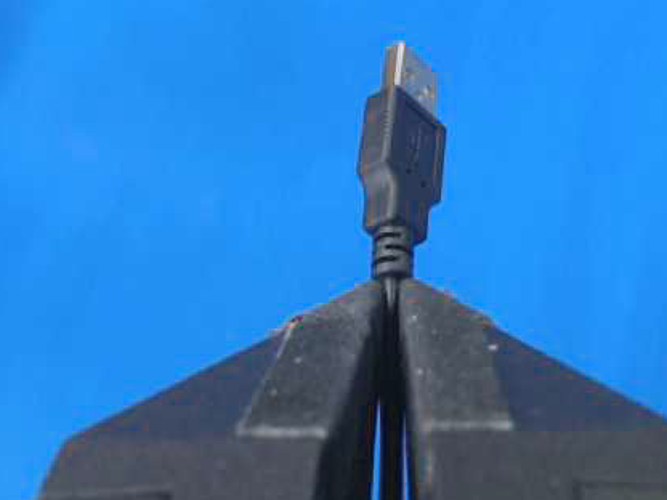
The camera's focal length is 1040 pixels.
Query: what depth is the surface at (274, 372) at
Result: 0.103m
Query: Find the distance between the surface at (638, 337) and the camera.
Result: 0.255m
Query: What distance separates the surface at (332, 383) from the camera?
Result: 0.099m
Query: The surface at (106, 491) nearer to the lens than the surface at (351, 159)? (yes/no)
Result: Yes
Query: Quick one: depth of the surface at (523, 5)?
Result: 0.309m
Query: Find the distance between the surface at (448, 98) and the camera.
Result: 0.294m
